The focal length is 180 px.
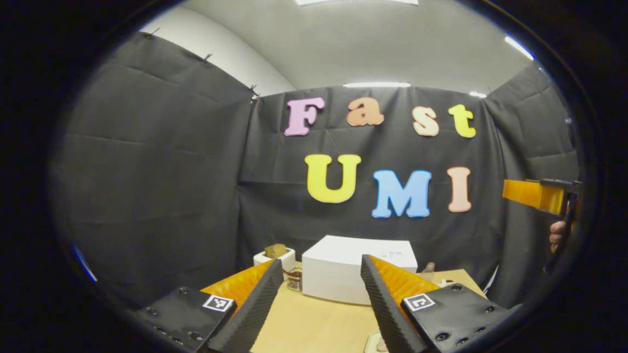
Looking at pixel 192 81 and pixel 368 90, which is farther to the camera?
pixel 368 90

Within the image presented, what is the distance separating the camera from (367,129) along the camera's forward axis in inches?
44.88

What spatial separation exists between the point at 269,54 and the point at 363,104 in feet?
8.15

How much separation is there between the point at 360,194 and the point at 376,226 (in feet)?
0.84

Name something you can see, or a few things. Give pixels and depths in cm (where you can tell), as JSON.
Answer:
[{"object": "wooden table", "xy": [320, 330]}, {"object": "small glass jar", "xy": [294, 278]}, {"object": "white microwave", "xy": [348, 267], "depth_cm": 55.4}]

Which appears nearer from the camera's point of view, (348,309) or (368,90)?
(348,309)

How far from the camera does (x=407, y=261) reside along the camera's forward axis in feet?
1.68

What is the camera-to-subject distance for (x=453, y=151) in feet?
3.11

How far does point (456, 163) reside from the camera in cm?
92.5

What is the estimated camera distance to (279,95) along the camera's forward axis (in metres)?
1.45

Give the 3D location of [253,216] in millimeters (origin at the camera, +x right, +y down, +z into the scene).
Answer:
(-436, 321, 1168)

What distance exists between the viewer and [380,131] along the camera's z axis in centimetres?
113.5

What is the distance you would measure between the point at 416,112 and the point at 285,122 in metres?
1.04

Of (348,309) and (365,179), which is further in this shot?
(365,179)

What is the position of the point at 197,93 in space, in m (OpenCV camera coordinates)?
(-0.830, -0.670, 0.907)

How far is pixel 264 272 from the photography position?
115 millimetres

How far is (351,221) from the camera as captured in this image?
105.5cm

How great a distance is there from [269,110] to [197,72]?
2.553 feet
